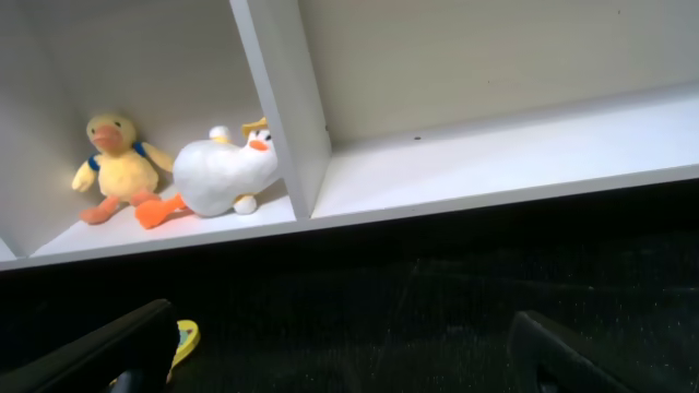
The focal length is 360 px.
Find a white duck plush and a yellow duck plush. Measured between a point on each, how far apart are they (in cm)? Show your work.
White duck plush: pixel (224, 173), depth ≈ 33.4 cm
Yellow duck plush: pixel (120, 167), depth ≈ 42.4 cm
Gap across the image ≈ 15.6 cm
Depth gap = 42.4 − 33.4 = 9.0 cm
Distance = √(gap across the image² + depth gap²) = √(15.6² + 9.0²) = 18.0 cm
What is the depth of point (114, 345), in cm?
7.2
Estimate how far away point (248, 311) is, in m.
0.358
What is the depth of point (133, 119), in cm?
45.3
